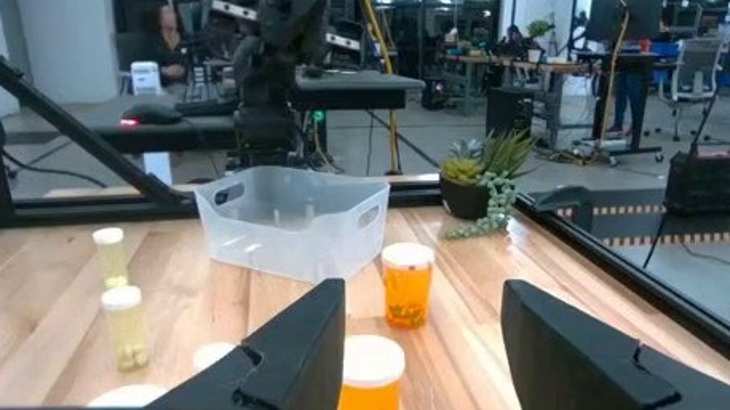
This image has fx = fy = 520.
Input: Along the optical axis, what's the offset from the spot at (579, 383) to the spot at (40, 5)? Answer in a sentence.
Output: The offset in depth of the spot at (40, 5) relative to the spot at (579, 383) is 4.51 m.
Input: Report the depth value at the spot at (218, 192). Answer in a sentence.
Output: Measured from the camera, the spot at (218, 192) is 0.61 m away.
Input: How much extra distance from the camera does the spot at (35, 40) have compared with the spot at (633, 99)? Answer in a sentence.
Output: With the spot at (633, 99) set to zero depth, the spot at (35, 40) sits at 0.79 m.
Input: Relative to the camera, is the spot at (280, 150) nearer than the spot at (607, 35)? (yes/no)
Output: Yes
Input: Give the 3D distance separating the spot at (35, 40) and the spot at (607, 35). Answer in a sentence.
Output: A straight line from the spot at (35, 40) to the spot at (607, 35) would be 4.76 m long.
